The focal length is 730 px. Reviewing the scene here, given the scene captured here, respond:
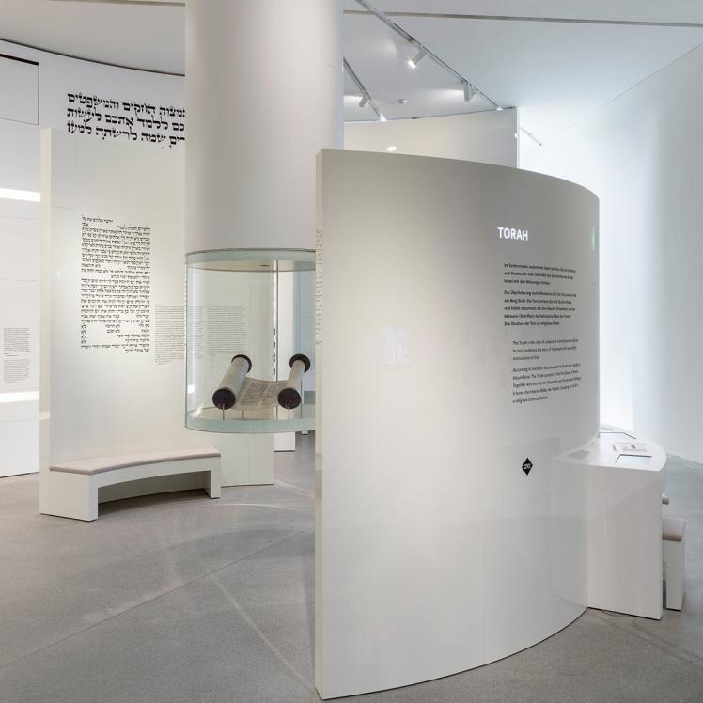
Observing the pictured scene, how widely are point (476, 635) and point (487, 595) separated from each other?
0.15 meters

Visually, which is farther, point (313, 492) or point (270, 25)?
point (313, 492)

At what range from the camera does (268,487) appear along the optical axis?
19.5 ft

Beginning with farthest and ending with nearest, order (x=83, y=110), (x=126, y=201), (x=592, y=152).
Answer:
(x=592, y=152)
(x=83, y=110)
(x=126, y=201)

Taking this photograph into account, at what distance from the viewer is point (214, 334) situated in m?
3.61

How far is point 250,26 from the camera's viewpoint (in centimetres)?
343

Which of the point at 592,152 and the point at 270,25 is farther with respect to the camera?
the point at 592,152

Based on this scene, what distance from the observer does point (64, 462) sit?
5.15 meters

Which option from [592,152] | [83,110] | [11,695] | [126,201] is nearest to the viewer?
[11,695]

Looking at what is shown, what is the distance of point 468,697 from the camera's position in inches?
99.4

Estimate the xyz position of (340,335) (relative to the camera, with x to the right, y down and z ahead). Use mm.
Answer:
(-37, -53, 2477)

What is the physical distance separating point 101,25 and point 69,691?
5.69 metres

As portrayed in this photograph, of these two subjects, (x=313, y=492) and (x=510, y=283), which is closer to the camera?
(x=510, y=283)

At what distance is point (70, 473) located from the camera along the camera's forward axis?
500cm

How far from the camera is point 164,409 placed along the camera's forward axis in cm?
572

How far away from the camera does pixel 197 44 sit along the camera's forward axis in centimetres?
354

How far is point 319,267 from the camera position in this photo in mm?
2471

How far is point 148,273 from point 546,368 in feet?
11.7

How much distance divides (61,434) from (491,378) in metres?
3.58

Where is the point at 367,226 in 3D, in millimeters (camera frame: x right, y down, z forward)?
(53, -432, 2500)

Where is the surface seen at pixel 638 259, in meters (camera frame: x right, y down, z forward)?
(3.14, -1.00, 7.93)

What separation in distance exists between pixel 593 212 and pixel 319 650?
2.23m

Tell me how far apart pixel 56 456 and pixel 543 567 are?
141 inches
